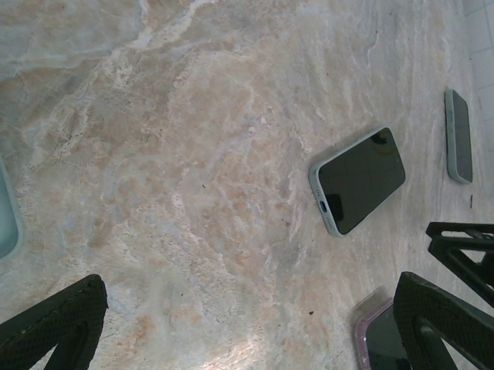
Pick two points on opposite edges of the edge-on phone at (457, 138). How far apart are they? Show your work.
True size ≈ 15.3 cm
Endpoints: (455, 90), (460, 183)
Size in the image = sqrt((460 - 455)^2 + (183 - 90)^2) = 93 px
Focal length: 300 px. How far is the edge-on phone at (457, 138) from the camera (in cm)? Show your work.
Depth = focal length * true size / size in the image = 300 * 15.3 / 93 = 49.4 cm
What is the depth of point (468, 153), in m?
0.492
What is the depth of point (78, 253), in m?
0.162
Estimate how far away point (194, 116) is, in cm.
21.3
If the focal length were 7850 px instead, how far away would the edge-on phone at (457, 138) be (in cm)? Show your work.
Depth = focal length * true size / size in the image = 7850 * 15.3 / 93 = 1291.5 cm
